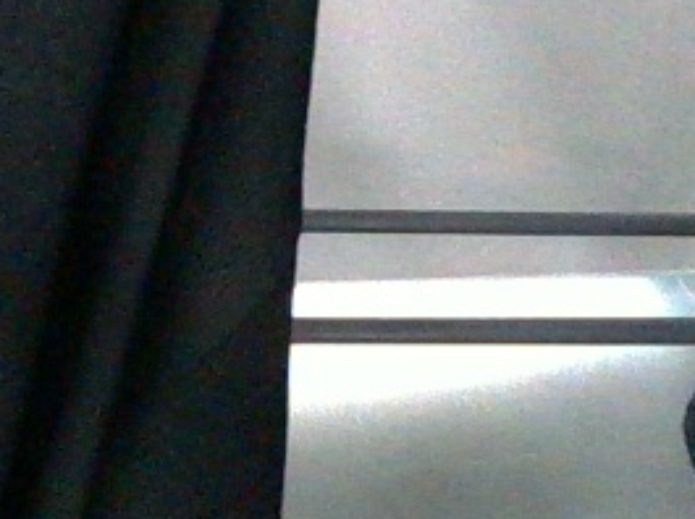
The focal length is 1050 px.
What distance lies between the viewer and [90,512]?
0.899 feet

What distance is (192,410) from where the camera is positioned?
0.266m

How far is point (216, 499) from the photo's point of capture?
0.278m

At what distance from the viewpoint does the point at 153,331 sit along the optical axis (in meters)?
0.256

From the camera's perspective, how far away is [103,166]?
22.6 cm

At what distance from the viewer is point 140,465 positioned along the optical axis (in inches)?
10.64

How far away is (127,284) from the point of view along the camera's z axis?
0.786ft

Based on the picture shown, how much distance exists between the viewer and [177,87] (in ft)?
0.726

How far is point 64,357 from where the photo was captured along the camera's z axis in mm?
248
